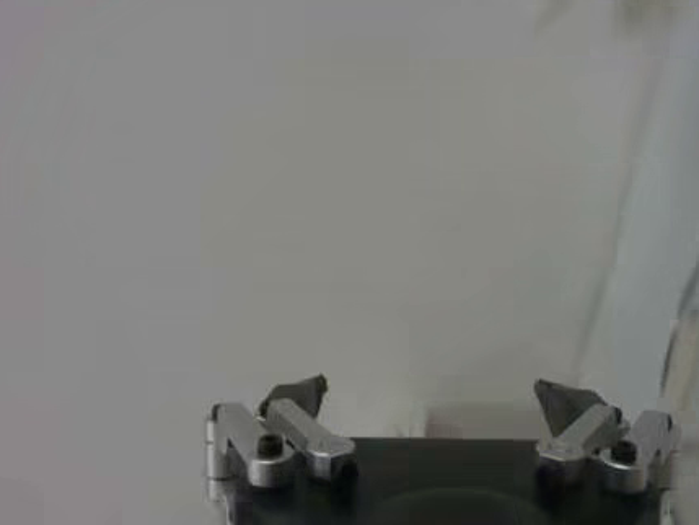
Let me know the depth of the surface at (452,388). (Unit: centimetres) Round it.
72 cm
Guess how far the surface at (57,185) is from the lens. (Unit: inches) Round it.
30 in
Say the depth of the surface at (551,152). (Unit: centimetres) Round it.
63 cm
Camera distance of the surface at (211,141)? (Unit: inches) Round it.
28 in
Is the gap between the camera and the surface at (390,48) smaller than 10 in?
no
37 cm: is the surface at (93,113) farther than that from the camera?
yes
